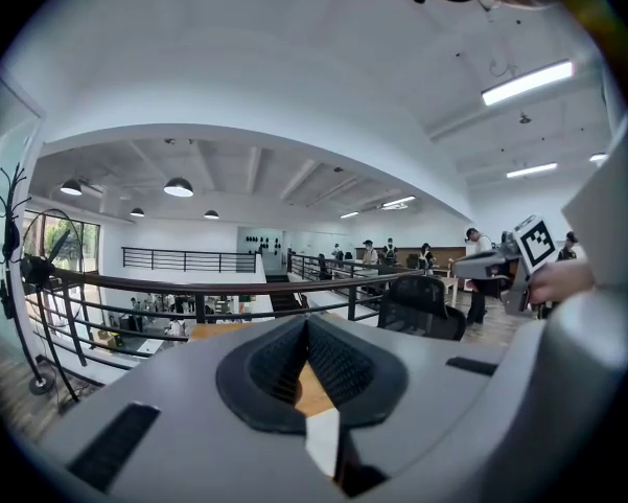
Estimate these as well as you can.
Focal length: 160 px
depth from camera for the spot at pixel (420,156)
(Unit: feet) Round it. Around 7 feet.
which of the spot at pixel (192,158) and the spot at pixel (323,232) does the camera see from farther away The spot at pixel (323,232).
Tell me which of the spot at pixel (237,204) and the spot at pixel (215,164) sits nearer to the lens. The spot at pixel (215,164).
how far away is the spot at pixel (236,275) from the camera in this shot
(Unit: feet) Round it. Around 19 feet.
What distance separates the spot at pixel (183,205) from the spot at pixel (192,158)? (Unit: feet) Round it. Around 8 feet.
Tell me the distance from the viewpoint to the spot at pixel (183,205). (Unit: feet) Round it. Around 15 feet.
What is the true 3D distance from the spot at pixel (323,232) to the spot at pixel (215,164)? (Unit: feet) Round it. Around 16 feet.
